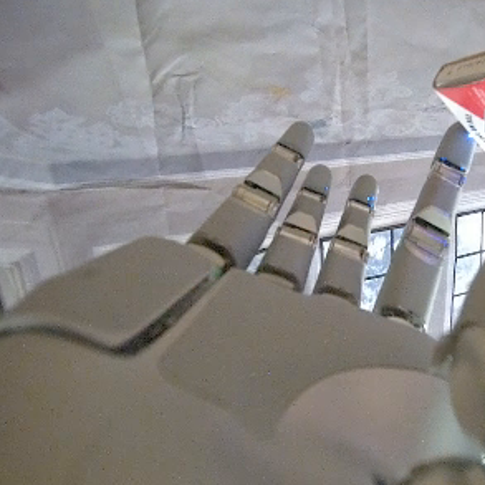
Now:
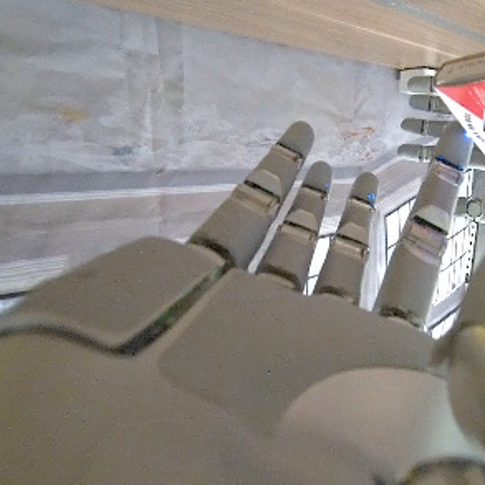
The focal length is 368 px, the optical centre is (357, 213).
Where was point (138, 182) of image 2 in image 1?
[331, 154]
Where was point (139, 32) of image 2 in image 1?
[329, 5]
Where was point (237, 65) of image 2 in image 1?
[415, 25]
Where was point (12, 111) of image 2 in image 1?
[237, 94]
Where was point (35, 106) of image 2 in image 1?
[252, 88]
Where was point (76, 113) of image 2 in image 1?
[282, 91]
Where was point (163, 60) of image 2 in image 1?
[349, 30]
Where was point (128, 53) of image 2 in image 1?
[320, 28]
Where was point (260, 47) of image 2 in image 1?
[438, 2]
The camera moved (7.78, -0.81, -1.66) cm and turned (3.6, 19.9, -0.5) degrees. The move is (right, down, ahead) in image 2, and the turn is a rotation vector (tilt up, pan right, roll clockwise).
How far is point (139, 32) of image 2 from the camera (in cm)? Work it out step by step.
Same point in image 1: (329, 5)
Lens distortion: small, but non-square pixels can throw off triangulation
Estimated depth ≈ 45.7 cm
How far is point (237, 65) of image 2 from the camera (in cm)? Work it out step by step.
Same point in image 1: (415, 25)
Lens distortion: small, but non-square pixels can throw off triangulation
Estimated depth ≈ 54.5 cm
